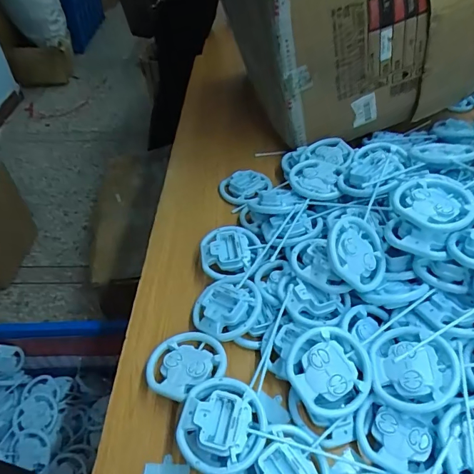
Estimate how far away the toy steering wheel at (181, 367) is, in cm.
54.2
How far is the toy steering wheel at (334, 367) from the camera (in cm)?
50.2
